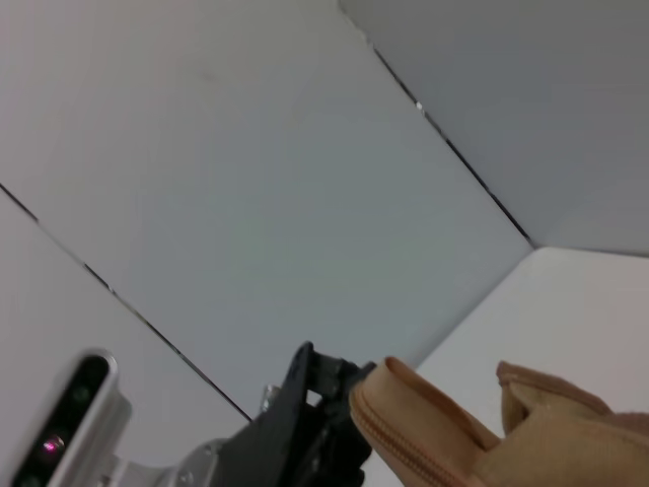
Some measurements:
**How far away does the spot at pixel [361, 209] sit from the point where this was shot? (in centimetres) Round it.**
72 centimetres

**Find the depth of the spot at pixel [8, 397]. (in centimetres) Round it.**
65 centimetres

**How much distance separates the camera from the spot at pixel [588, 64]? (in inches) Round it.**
18 inches

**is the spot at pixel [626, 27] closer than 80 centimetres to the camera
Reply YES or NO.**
YES

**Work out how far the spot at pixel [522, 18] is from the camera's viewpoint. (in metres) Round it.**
0.48 metres

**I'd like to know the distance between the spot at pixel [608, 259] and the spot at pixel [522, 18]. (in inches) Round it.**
11 inches

